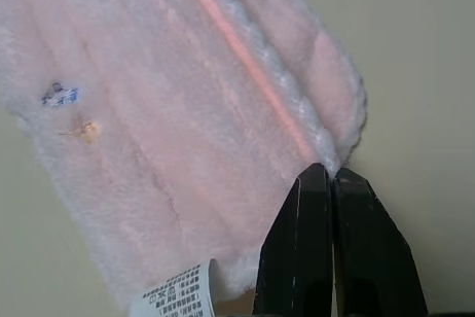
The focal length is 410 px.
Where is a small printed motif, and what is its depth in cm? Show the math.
Pixel: (60, 94)
Edge pixels: (44, 95), (78, 95)
Size in pixels = 78 - 44 = 34 px
Actual size ≈ 1.3 cm
Distance from the camera = focal length * actual size / size in pixels = 410 * 1.3 / 34 = 15.7 cm
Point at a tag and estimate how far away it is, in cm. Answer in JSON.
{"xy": [173, 315], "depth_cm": 10.6}
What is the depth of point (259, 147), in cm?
14.5
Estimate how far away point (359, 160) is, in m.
0.17
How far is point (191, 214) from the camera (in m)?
0.14
